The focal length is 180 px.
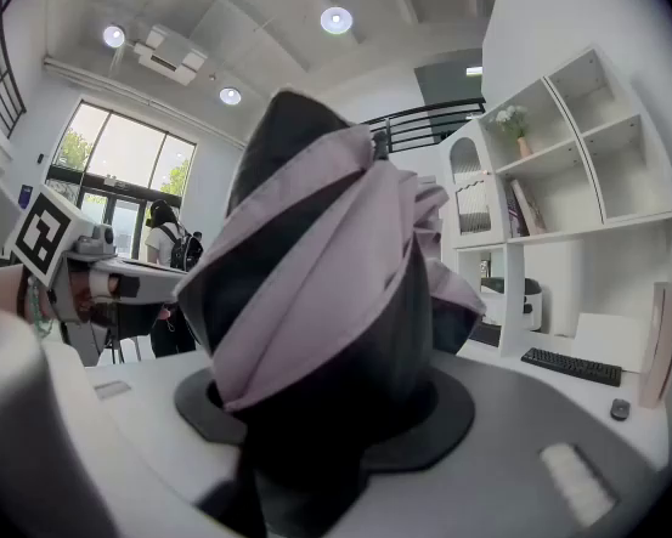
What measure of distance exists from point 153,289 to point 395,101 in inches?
148.12

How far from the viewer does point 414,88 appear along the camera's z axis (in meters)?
2.13

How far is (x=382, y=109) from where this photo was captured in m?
2.43

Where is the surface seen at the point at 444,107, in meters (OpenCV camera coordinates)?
(1.682, -2.355, 1.933)

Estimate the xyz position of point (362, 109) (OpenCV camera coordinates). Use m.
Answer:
(0.533, -2.854, 2.610)

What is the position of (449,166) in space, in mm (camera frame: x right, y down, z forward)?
(648, -557, 858)

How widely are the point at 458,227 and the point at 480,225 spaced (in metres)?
0.13

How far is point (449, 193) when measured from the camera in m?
0.89

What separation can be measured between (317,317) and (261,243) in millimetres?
32

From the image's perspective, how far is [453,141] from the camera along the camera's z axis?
2.582ft

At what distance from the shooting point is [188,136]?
2.86m

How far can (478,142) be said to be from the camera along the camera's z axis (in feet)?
2.14

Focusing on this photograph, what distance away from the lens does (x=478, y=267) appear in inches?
36.69

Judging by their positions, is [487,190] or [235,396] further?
[487,190]

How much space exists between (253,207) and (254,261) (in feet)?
0.07

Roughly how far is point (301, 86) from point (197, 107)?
8.460 feet

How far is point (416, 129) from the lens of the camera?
2.17 m

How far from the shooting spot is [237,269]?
0.06 m

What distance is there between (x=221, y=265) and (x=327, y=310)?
0.04m
